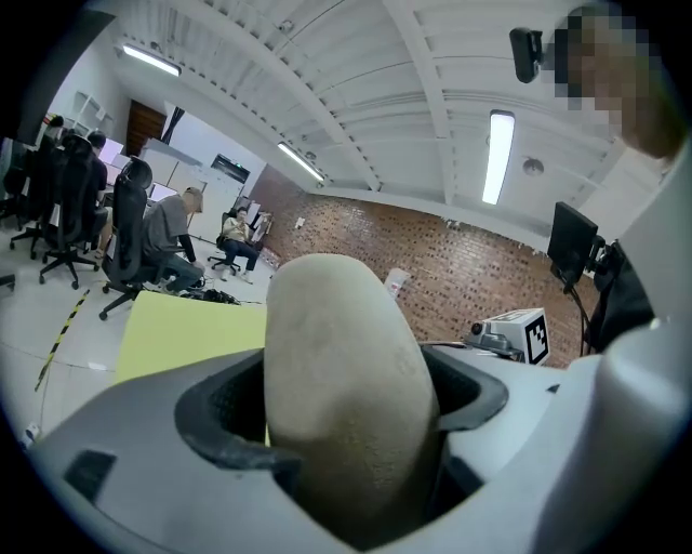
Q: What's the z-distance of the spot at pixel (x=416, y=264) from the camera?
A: 2.47 m.
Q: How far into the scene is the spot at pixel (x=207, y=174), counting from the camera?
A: 2.98 m.
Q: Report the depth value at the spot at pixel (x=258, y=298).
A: 2.38 m.
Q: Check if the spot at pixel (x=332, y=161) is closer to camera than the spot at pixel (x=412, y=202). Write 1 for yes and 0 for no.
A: 0
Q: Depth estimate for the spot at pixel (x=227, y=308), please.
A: 0.57 m.
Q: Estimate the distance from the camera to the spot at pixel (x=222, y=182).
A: 3.32 m.
